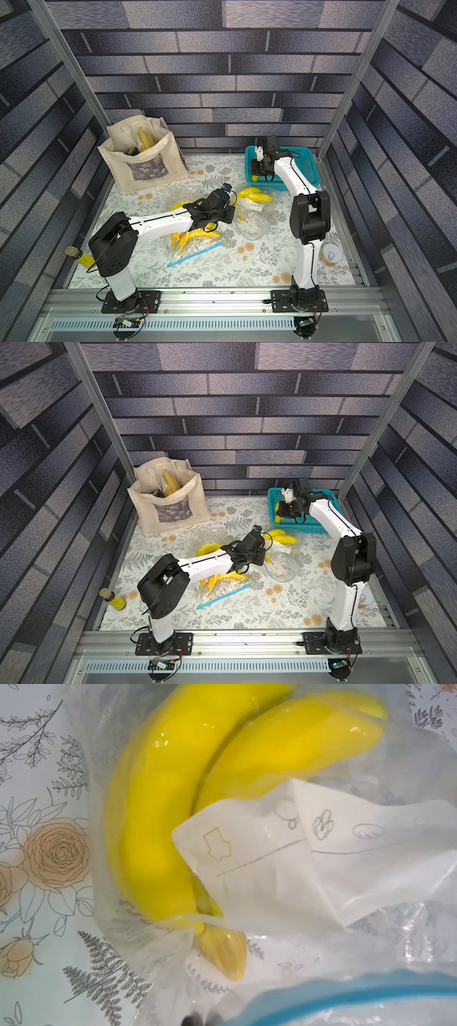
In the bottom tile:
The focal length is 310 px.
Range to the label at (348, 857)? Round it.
Close to 12 cm.
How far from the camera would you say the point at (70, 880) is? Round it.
Roughly 17 cm.
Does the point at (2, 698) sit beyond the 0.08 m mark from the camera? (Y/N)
Y
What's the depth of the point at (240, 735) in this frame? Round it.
15 cm, roughly.
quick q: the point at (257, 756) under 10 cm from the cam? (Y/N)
N
